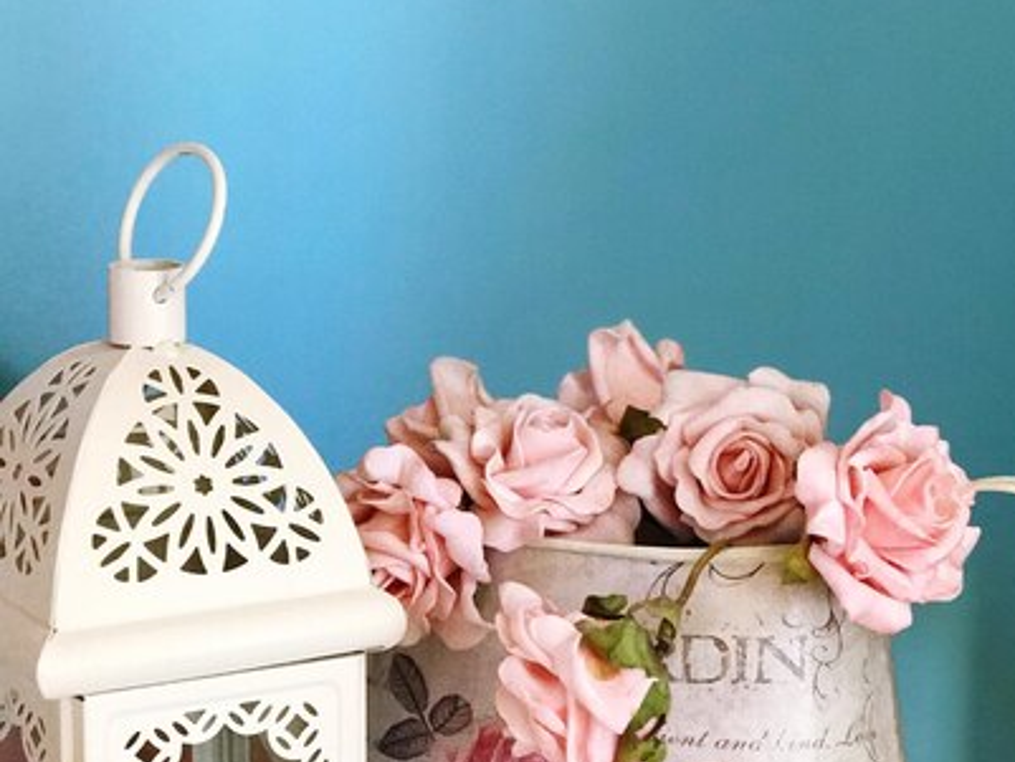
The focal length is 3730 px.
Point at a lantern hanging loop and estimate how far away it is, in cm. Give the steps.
Location: (160, 277)
Edges: (130, 345), (198, 143)
Apparent size = sqrt((198 - 130)^2 + (345 - 143)^2) = 213 px
Physical size ≈ 5.4 cm
Depth = focal length * physical size / apparent size = 3730 * 5.4 / 213 = 94.6 cm
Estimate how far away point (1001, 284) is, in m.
1.20
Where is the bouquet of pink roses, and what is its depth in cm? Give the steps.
Location: (644, 494)
Edges: (370, 555), (973, 489)
Apparent size = sqrt((973 - 370)^2 + (555 - 489)^2) = 607 px
Physical size ≈ 15.8 cm
Depth = focal length * physical size / apparent size = 3730 * 15.8 / 607 = 97.1 cm
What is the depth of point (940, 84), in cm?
118.4
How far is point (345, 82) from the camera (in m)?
1.12
